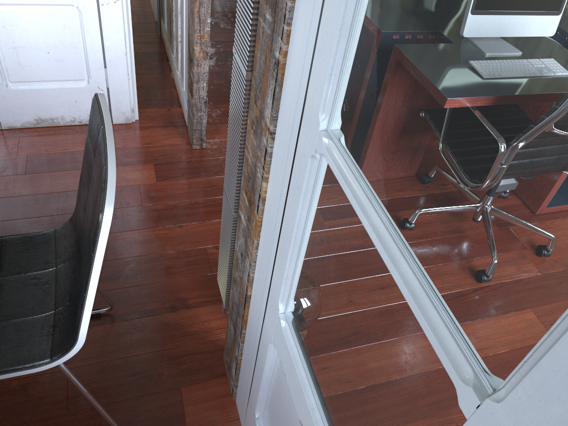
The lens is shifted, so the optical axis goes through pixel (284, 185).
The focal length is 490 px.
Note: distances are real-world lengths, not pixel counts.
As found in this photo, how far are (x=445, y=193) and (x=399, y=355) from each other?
0.22 meters

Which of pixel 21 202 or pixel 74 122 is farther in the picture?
pixel 74 122

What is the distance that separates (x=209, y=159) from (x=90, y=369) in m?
1.17

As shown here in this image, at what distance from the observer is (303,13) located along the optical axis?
0.71 meters

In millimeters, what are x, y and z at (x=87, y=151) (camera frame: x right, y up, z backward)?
(-480, 84, -1202)

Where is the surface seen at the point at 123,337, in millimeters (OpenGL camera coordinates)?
(-552, -524, -1693)

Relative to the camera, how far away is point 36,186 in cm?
217

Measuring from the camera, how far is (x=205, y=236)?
6.86 ft

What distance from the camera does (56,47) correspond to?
2.26m

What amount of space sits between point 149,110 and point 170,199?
727mm

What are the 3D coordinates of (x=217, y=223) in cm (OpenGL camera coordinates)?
(-29, -17, -215)

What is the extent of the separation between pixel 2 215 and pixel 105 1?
1016 millimetres

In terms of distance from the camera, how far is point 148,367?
162 cm

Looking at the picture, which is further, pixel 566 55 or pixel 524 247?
pixel 524 247

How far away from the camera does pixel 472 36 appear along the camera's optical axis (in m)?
0.40

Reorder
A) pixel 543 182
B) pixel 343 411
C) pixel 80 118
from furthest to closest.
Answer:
pixel 80 118
pixel 343 411
pixel 543 182

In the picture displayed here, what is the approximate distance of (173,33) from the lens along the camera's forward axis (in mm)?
2843

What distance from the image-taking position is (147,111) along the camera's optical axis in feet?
8.91

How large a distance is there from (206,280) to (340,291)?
1278 mm

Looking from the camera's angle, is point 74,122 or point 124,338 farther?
point 74,122

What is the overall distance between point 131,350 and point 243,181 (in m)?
0.88

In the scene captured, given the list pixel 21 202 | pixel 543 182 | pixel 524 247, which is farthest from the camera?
pixel 21 202

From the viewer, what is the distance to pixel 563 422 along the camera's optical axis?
338 millimetres
